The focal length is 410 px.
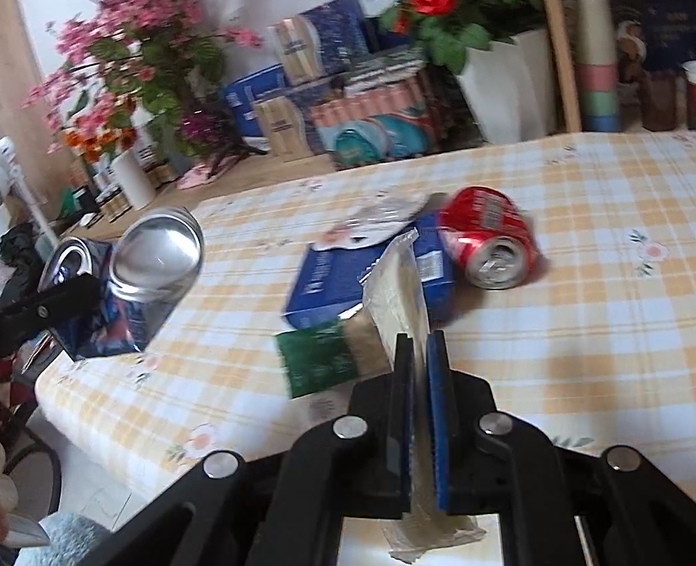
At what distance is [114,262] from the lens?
18.1 cm

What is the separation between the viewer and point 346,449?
0.076m

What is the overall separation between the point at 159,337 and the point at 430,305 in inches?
14.42

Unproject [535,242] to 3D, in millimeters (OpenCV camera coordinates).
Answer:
(184, -38, 372)

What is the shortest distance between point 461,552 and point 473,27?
55.0cm

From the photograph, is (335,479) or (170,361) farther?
(170,361)

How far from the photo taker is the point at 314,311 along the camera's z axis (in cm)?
35.5

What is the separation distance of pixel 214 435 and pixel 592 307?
0.339 m

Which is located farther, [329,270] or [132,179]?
[132,179]

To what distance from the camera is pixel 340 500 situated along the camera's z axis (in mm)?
68

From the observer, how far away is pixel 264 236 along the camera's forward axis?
60.9 centimetres

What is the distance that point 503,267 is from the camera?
32.5 cm

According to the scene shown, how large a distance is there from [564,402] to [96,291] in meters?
0.291

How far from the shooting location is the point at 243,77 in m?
1.094

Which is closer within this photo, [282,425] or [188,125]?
[282,425]

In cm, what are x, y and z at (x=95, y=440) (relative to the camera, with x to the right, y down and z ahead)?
(-30.5, 18.9, 39.3)

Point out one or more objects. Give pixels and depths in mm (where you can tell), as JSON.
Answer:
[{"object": "pink flower arrangement", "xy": [136, 39], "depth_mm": 883}, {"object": "red can", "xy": [489, 239], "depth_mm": 314}, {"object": "green packet", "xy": [323, 359], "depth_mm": 315}, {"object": "blue box", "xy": [349, 279], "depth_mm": 370}, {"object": "white foil lid", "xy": [376, 219], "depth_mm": 437}, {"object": "clear plastic wrapper", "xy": [399, 299]}]

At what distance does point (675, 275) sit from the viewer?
0.870 feet
